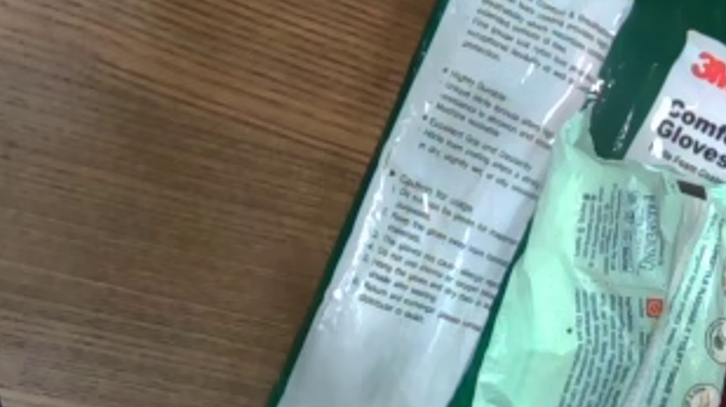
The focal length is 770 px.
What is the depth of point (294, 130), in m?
0.230
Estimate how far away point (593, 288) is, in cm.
20.0
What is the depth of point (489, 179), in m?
0.224
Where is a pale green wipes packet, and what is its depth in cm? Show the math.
Location: (605, 361)
Endpoints: (496, 327), (717, 398)
Apparent size = sqrt((717 - 496)^2 + (398 - 327)^2) = 232 px
True size ≈ 6.3 cm
Distance = focal length * true size / apparent size = 770 * 6.3 / 232 = 20.9 cm
